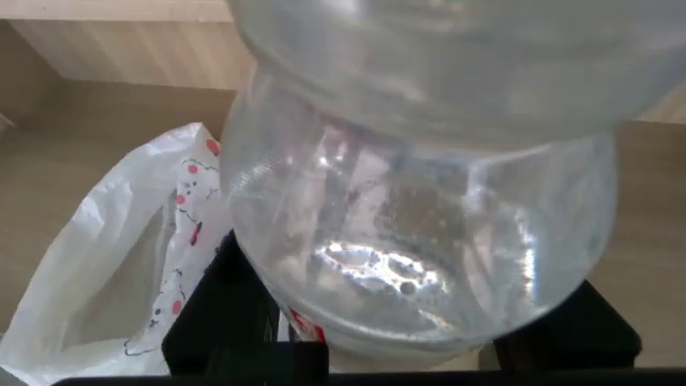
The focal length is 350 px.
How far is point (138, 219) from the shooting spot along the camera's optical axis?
45.4cm

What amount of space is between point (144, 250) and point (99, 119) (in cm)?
29.2

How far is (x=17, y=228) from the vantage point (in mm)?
475

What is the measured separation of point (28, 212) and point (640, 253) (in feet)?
2.469

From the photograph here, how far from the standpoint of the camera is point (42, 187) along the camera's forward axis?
51.6 centimetres

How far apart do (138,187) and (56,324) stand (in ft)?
0.576

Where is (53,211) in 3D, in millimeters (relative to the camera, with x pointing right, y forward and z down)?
(-405, 485, 28)

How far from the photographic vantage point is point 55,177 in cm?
52.5

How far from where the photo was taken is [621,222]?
35.7cm

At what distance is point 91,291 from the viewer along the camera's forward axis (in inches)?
16.11

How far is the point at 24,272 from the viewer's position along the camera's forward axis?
432 mm

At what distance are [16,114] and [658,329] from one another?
981 millimetres

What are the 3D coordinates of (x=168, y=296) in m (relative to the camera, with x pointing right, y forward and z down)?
(-0.169, 0.340, 0.103)

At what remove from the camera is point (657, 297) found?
0.324 metres

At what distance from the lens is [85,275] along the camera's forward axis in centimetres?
41.0

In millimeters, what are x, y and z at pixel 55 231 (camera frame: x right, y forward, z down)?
(-385, 465, 53)
